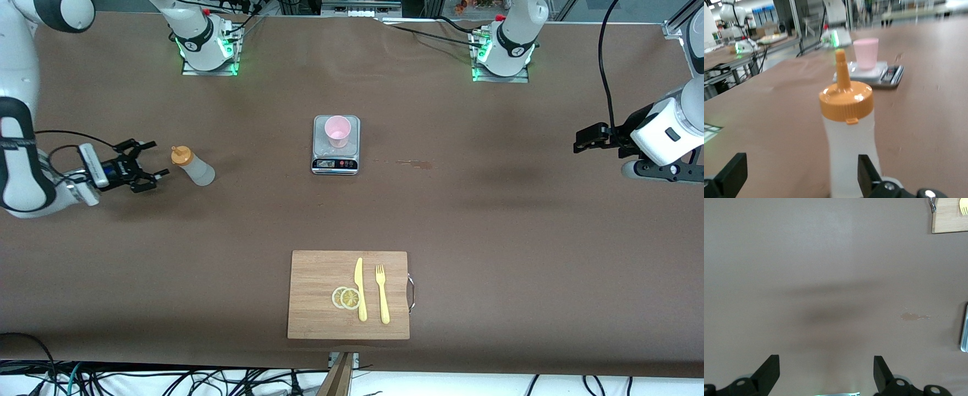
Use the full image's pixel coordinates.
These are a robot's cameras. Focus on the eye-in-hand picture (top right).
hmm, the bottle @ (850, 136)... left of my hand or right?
right
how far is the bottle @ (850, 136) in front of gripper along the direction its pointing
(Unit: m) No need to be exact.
0.02
